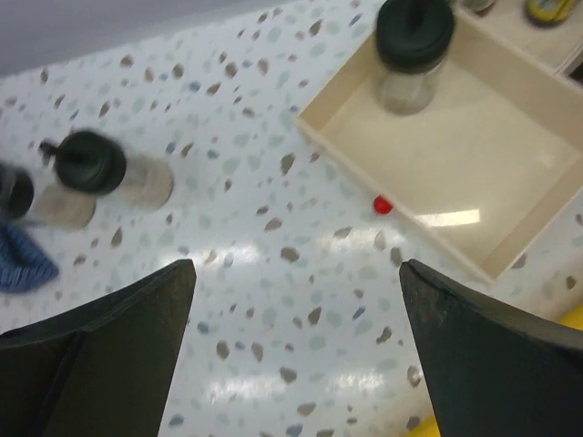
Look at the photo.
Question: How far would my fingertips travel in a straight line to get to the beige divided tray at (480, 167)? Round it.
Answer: Around 29 centimetres, I'd say.

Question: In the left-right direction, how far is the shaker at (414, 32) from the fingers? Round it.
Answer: 9 centimetres to the right, roughly.

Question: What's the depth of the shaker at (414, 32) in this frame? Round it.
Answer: That's 27 centimetres.

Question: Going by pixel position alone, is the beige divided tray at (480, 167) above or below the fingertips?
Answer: In the 2D image, the beige divided tray at (480, 167) is above the fingertips.

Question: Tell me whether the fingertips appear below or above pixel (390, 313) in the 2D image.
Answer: The fingertips appear above pixel (390, 313) in the 2D image.

